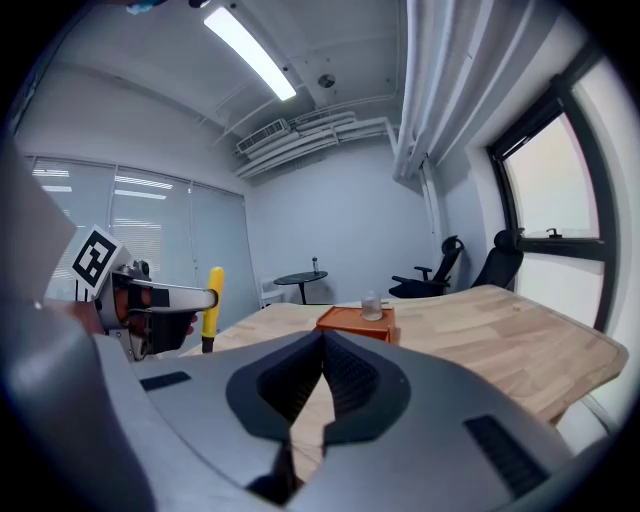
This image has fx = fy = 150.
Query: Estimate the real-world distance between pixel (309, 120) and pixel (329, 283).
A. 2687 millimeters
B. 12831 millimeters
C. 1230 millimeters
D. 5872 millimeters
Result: A
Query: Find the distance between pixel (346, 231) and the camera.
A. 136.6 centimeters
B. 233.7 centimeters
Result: B
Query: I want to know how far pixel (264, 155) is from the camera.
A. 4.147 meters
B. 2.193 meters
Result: B
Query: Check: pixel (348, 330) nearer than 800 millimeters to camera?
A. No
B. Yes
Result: B
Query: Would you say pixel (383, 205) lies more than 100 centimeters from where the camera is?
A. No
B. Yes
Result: B
